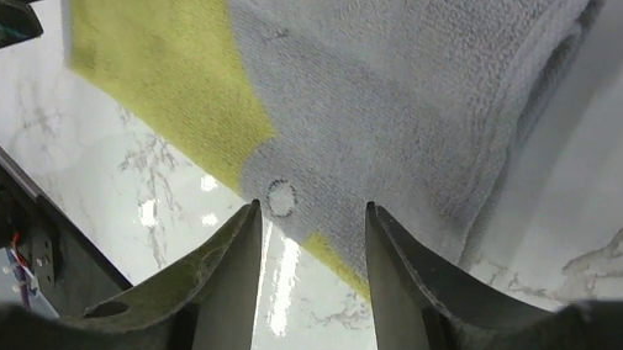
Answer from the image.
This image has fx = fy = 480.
Estimate the distance between the fingertips and the towel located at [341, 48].
(a) 7.1 inches (b) 3.3 inches (c) 2.3 inches (d) 4.9 inches
c
